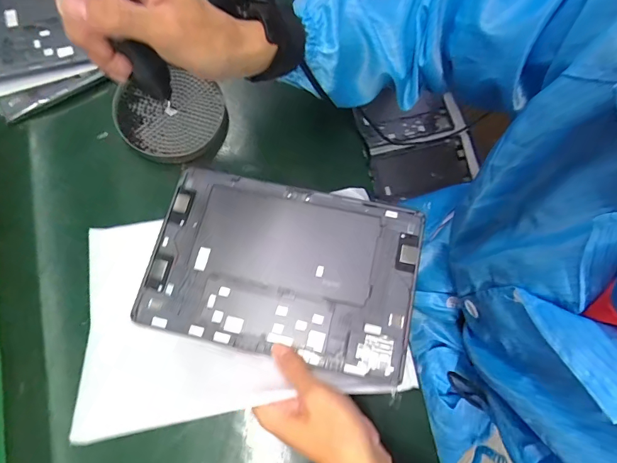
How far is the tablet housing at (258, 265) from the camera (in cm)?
38.6
